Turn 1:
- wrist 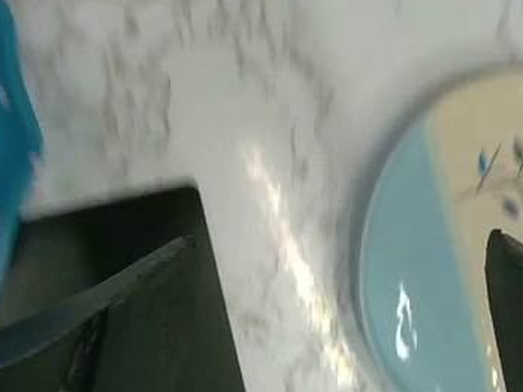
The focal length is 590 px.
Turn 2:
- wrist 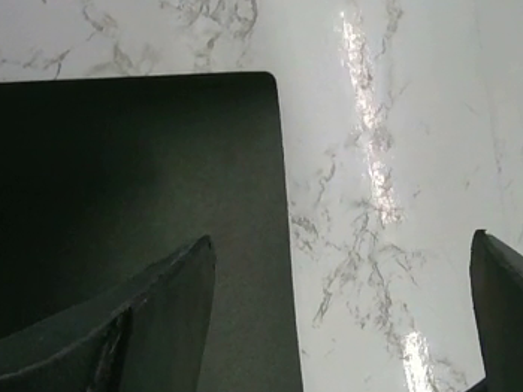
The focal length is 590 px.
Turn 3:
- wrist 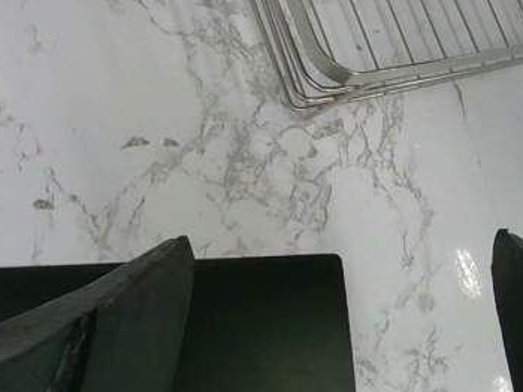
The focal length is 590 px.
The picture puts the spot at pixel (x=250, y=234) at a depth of 37.0 cm.
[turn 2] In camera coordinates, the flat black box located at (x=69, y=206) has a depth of 22.6 cm.
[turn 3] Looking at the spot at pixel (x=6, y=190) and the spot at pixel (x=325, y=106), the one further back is the spot at pixel (x=325, y=106).
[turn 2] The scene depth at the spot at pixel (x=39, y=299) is 22.5 cm.
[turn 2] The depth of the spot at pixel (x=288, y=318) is 27.6 cm.
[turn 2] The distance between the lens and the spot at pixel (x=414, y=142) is 29.9 cm.
